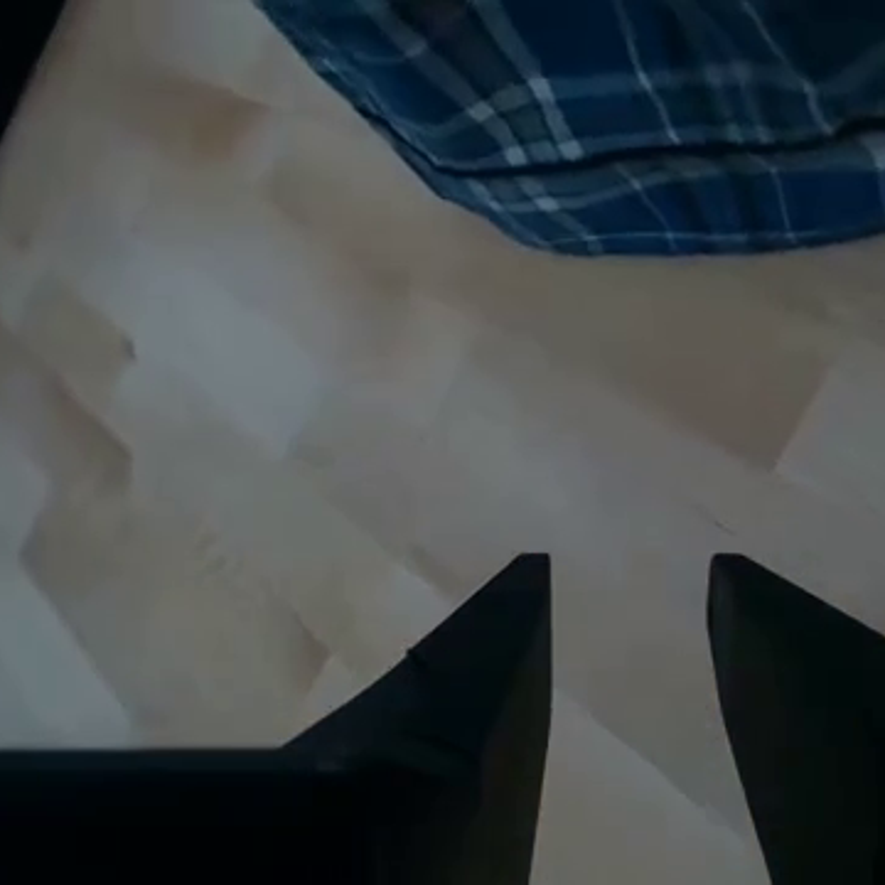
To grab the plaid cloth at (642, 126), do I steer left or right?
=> right
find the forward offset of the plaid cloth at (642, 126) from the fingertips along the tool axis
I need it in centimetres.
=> 11.2 cm
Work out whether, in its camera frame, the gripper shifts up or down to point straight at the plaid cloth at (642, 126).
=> up
